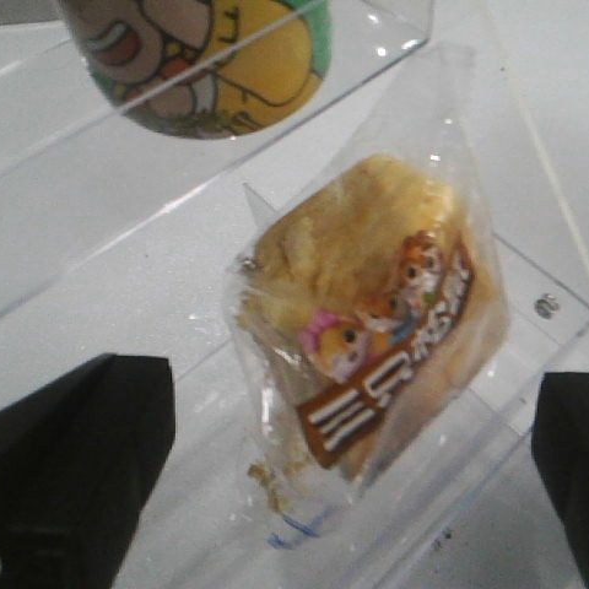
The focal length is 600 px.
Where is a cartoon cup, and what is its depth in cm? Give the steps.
Location: (142, 48)
Edges: (90, 69), (327, 69)
Span in pixels = 327 − 90 = 237 px
Actual span ≈ 5.5 cm
Depth = focal length × actual span / span in pixels = 600 × 5.5 / 237 = 13.9 cm
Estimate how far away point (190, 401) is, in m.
0.31
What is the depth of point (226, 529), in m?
0.28
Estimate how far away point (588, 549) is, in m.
0.09
